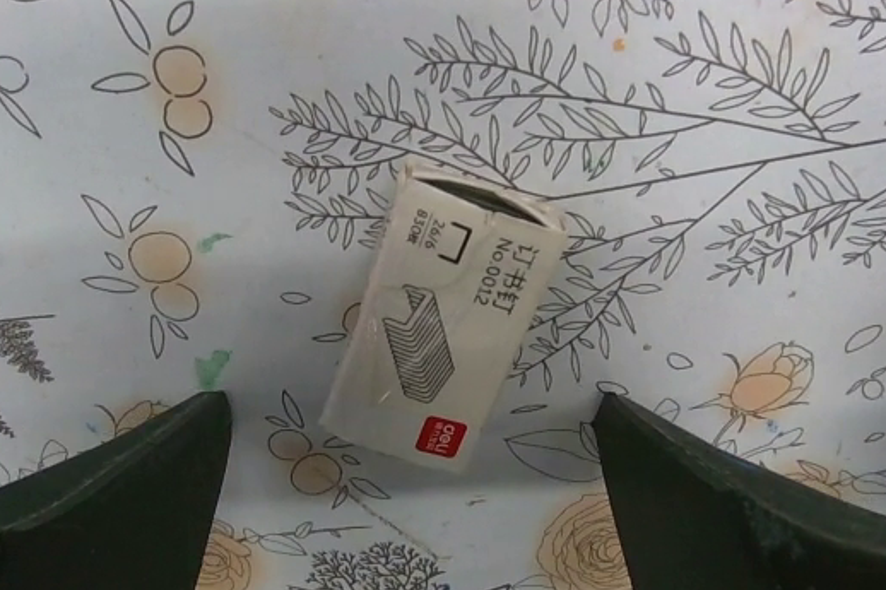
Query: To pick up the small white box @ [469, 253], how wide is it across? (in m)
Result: 0.030 m
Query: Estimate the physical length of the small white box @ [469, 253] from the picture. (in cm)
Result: 5.6 cm
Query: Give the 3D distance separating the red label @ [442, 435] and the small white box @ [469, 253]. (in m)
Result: 0.038 m
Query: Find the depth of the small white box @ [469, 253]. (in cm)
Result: 11.7 cm
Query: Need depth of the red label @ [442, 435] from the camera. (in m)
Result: 0.134 m
